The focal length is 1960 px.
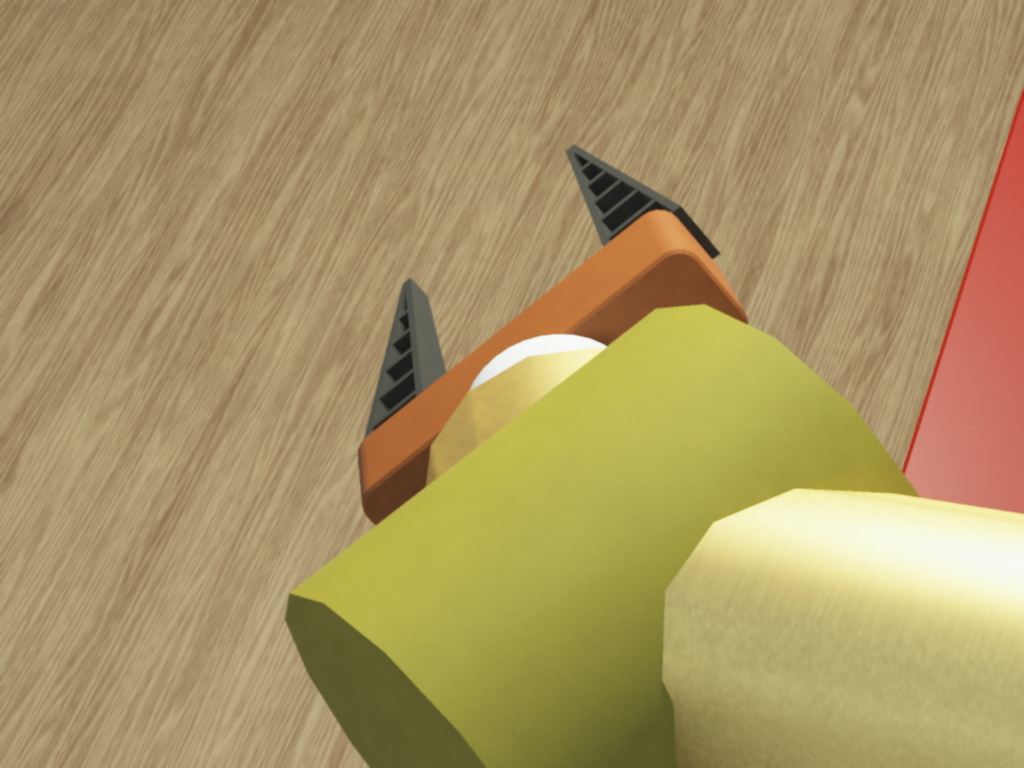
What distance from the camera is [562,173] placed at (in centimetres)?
224.8

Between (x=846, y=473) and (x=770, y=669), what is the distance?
54 mm

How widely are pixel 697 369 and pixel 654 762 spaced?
0.290 feet

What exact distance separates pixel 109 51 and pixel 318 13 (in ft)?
0.84

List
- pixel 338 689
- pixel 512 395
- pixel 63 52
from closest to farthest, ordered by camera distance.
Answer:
pixel 338 689
pixel 512 395
pixel 63 52

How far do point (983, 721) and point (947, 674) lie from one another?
0.44 inches

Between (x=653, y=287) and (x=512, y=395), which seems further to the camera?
(x=653, y=287)

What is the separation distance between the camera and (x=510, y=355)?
53.9 cm

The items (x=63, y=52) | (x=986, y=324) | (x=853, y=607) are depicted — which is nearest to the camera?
(x=853, y=607)

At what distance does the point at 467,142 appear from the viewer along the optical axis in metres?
2.27

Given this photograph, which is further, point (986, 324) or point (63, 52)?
point (63, 52)

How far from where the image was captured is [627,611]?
40.2cm

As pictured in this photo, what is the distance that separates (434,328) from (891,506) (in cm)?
30.2

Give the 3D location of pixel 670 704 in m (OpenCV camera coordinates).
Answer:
(0.032, 0.066, 0.401)

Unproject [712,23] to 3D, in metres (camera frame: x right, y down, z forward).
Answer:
(0.242, -0.436, 2.366)

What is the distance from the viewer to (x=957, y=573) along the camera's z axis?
1.246 feet

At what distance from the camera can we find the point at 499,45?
2350mm

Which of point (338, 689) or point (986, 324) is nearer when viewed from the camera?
point (338, 689)

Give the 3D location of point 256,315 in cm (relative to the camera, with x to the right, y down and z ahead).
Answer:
(-28.0, -7.5, 214.8)

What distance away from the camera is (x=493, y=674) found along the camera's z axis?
0.39m

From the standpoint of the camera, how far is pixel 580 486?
41.7 cm

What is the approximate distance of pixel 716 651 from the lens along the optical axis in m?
0.40

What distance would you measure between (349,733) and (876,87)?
6.374 ft
